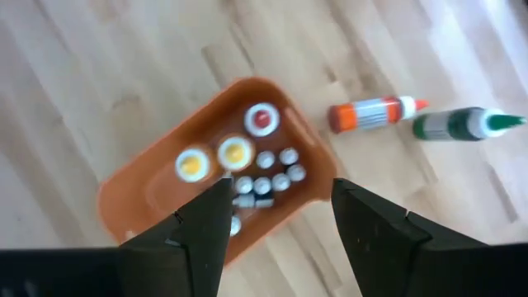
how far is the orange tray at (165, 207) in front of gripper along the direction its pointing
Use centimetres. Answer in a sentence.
Looking down the gripper's axis, the fingertips are behind the orange tray at (165, 207) by 17.5 cm.

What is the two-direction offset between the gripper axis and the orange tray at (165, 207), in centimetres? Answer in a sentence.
The gripper is lined up with the orange tray at (165, 207) once it moves 12.6 cm to the left and 12.1 cm down.

